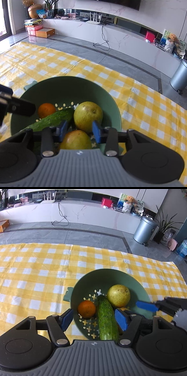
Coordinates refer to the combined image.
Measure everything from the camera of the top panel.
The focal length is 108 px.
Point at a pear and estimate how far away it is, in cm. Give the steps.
Pixel: (88, 115)
Endpoints: (81, 130), (94, 102)
Size in pixels = √((94 - 81)² + (130 - 102)²) = 31 px
Actual size ≈ 5.7 cm
Distance = focal length · actual size / size in pixels = 108 · 5.7 / 31 = 19.9 cm
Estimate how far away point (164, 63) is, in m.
1.070
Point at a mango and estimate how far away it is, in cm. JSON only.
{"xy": [76, 140], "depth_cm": 16.7}
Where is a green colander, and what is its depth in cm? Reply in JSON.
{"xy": [67, 86], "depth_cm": 24.3}
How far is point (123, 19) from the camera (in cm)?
120.4
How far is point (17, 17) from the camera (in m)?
1.652
